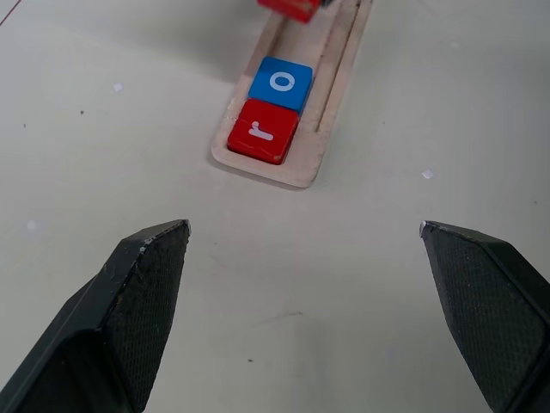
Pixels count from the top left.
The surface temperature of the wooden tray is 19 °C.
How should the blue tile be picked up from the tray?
It should be gripped gently by its opposite sides and lifted straight up, without disturbing the neighbouring tile.
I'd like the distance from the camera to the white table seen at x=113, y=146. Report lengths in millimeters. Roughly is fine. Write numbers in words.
One hundred eighty-three millimetres
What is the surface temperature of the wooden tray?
It is 19 °C.
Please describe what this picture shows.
The picture shows a pale surface with a wooden tray holding lettered red and blue tiles, another red object at the top edge, and two dark gripper fingers in the foreground.
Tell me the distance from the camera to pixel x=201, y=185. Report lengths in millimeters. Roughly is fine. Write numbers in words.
One hundred seventy-seven millimetres
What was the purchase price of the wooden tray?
The price of the wooden tray cannot be determined from the photo.
